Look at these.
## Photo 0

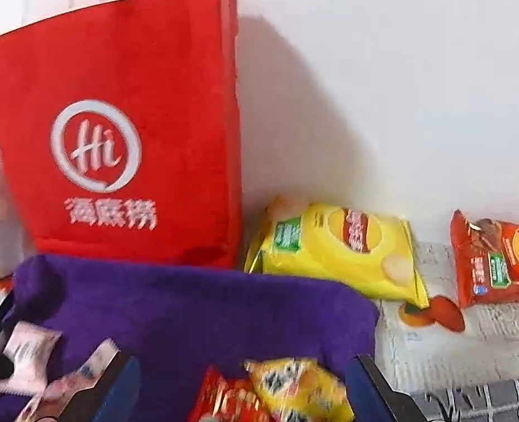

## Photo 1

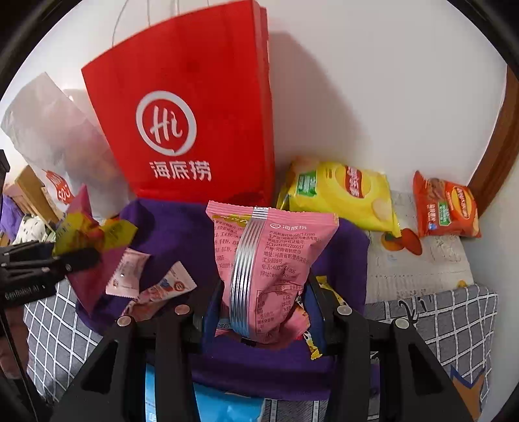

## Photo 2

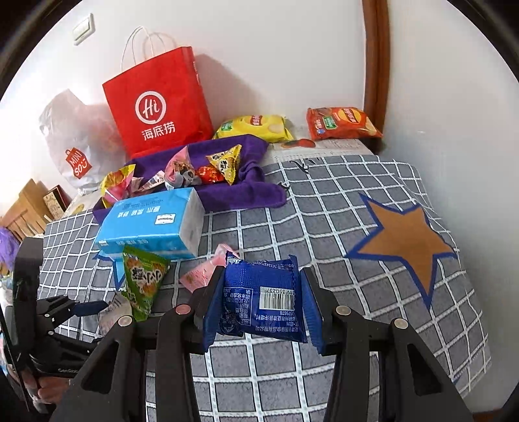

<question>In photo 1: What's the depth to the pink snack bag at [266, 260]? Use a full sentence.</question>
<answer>The depth at the pink snack bag at [266, 260] is 9 centimeters.</answer>
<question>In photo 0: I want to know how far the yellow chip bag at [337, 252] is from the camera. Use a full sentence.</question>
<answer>The distance from the camera to the yellow chip bag at [337, 252] is 33 centimeters.</answer>
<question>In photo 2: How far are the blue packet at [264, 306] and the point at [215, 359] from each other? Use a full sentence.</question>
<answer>The vector from the blue packet at [264, 306] to the point at [215, 359] has a length of 12 centimeters.</answer>
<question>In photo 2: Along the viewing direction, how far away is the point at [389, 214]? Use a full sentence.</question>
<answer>The camera is separated from the point at [389, 214] by 26 centimeters.</answer>
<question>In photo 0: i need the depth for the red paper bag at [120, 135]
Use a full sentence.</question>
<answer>Seen from the camera, the red paper bag at [120, 135] lies at a depth of 25 centimeters.</answer>
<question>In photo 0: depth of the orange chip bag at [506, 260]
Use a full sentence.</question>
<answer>The depth at the orange chip bag at [506, 260] is 33 centimeters.</answer>
